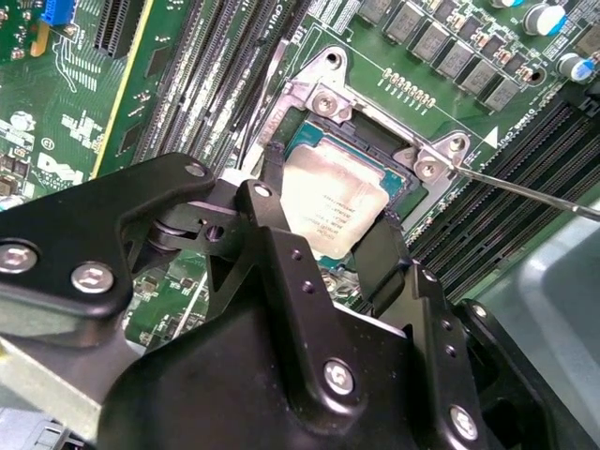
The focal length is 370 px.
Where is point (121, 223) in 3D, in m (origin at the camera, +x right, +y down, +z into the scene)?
(-0.036, 0.000, 0.075)

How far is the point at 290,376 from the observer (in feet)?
0.21

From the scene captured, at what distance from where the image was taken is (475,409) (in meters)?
0.07

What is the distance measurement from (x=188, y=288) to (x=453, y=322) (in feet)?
0.45

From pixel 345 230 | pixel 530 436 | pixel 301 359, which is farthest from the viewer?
pixel 345 230

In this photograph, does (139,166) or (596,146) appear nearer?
(139,166)

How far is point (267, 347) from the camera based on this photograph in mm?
68

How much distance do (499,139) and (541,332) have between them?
0.08 meters

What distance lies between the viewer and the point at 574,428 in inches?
3.31

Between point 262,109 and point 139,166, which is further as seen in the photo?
point 262,109

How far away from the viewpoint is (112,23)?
11.8cm

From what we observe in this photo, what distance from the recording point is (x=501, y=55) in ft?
0.40

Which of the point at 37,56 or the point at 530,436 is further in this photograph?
the point at 37,56

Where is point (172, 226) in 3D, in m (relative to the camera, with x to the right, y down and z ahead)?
(-0.033, 0.001, 0.098)

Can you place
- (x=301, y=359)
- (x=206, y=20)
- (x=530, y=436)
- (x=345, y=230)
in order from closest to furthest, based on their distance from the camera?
(x=301, y=359) < (x=530, y=436) < (x=206, y=20) < (x=345, y=230)

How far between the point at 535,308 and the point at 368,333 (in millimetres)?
106

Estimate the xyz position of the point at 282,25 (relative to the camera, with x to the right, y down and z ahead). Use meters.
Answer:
(-0.005, -0.065, 0.121)

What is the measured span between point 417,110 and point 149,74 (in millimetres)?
92

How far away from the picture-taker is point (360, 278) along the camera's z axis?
0.14 meters

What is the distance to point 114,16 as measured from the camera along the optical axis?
0.12 meters

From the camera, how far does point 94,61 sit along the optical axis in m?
0.13

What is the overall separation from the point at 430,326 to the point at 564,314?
3.46 inches
